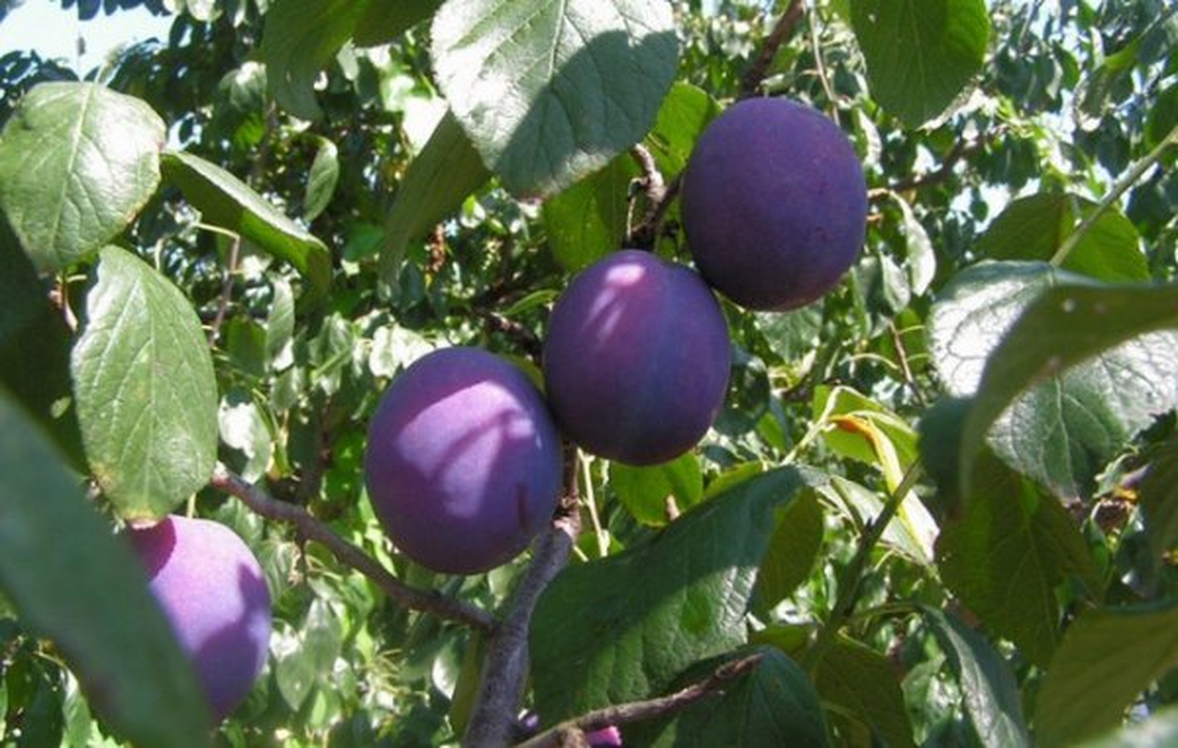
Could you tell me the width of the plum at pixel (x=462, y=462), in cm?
Around 4 centimetres

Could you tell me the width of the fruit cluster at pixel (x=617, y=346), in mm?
Around 45 millimetres

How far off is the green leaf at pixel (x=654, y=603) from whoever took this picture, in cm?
Around 49 centimetres

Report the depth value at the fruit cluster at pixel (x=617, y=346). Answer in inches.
Around 20 inches

